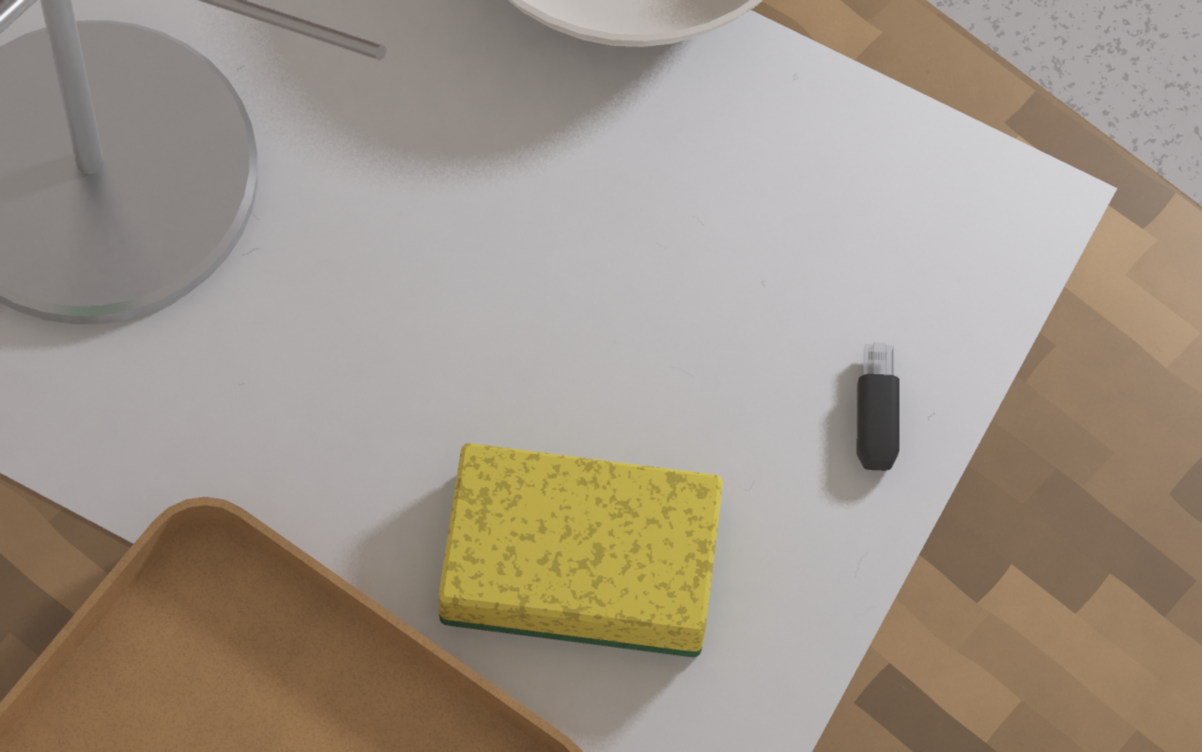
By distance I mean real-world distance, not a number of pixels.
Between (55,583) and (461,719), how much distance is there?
6.74 inches

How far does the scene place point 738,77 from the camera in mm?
1495

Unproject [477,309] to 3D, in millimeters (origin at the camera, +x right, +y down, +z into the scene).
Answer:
(-51, -27, 1446)

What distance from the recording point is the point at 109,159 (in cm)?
145.2

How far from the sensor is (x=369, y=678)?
1.38 m

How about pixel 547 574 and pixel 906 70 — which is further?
pixel 906 70

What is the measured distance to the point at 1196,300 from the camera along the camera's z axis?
4.793 feet

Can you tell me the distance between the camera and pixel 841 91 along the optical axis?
1494 mm

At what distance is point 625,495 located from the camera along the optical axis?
54.49 inches

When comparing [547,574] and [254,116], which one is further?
[254,116]

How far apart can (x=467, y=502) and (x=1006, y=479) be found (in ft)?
0.73

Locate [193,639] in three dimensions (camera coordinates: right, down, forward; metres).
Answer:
(-0.160, 0.104, 1.380)

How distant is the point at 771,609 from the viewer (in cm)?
139.7

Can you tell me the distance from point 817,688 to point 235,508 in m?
0.24

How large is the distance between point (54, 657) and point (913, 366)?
36.7 centimetres

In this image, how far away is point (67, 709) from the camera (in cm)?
136.7

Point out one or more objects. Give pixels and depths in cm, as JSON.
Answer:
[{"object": "plug", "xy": [878, 409], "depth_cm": 141.8}]

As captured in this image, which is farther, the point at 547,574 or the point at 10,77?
the point at 10,77
